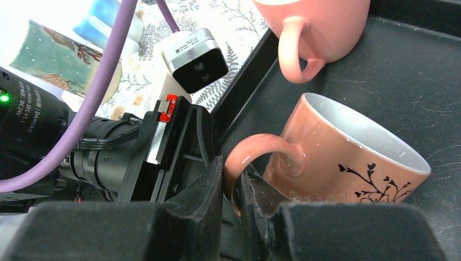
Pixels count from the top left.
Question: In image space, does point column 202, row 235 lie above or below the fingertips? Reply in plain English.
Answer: Point column 202, row 235 appears below the fingertips in the 2D image.

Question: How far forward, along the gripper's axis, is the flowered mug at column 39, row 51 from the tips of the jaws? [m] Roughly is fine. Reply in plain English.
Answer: The forward offset of the flowered mug at column 39, row 51 from the gripper's fingertips along the gripper's pointing direction is 0.22 m.

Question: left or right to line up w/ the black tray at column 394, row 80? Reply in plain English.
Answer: Horizontally, the black tray at column 394, row 80 is offset from the gripper to the right.

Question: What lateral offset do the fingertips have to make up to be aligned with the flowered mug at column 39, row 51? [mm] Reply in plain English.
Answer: Centering the tool tip on the flowered mug at column 39, row 51 calls for a sideways translation of 274 mm to the left.

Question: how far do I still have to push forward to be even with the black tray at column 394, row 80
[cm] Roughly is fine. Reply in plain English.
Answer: Depth-wise, along the approach, the black tray at column 394, row 80 lies in front of the fingers by 8 cm.

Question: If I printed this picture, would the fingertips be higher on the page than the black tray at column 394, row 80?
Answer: No.

